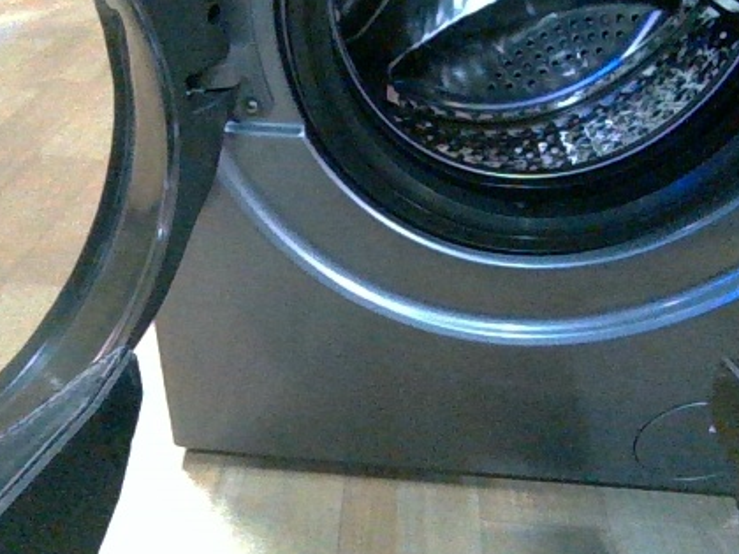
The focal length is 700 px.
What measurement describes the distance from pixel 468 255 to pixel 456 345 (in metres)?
0.091

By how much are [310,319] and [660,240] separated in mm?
286

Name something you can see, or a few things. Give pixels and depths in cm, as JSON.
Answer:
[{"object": "machine", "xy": [495, 377], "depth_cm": 62.9}, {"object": "drum", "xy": [565, 78], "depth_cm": 82.9}]

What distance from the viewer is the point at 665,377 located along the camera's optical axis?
2.020ft

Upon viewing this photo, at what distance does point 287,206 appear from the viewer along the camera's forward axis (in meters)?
0.537

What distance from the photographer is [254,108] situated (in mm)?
489

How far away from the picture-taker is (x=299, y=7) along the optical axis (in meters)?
0.448

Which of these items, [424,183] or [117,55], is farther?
[424,183]

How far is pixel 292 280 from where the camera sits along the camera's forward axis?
577 mm

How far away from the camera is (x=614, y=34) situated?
82.9 cm

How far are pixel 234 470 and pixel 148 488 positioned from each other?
8.6cm

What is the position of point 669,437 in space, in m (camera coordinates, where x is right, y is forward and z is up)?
(0.278, 0.663, -0.148)

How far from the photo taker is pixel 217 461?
0.735 m

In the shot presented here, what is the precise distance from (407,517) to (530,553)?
0.390 ft

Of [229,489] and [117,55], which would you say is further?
[229,489]

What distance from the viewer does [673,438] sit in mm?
664

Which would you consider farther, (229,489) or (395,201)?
(229,489)

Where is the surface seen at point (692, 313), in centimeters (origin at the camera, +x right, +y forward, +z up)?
(25.7, 56.5, -2.9)
